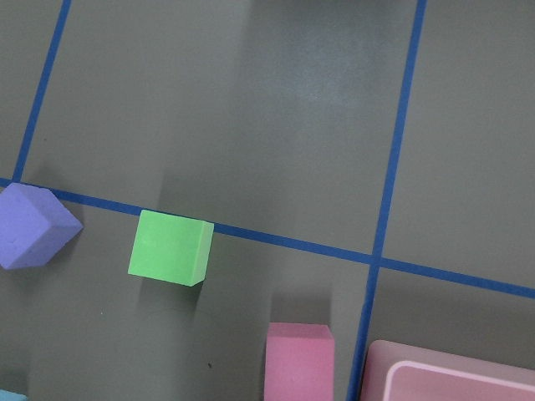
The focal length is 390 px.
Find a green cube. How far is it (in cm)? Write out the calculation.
Pixel: (171, 244)
Edge pixels: (165, 280), (178, 216)
Apparent span = sqrt((178 - 165)^2 + (280 - 216)^2) = 65 px
Real span ≈ 5.9 cm
Depth = focal length * real span / apparent span = 390 * 5.9 / 65 = 35.4 cm
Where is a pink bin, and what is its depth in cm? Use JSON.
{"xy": [445, 380], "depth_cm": 38.8}
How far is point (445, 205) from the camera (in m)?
0.405
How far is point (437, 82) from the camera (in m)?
0.418
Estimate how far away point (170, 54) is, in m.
0.435
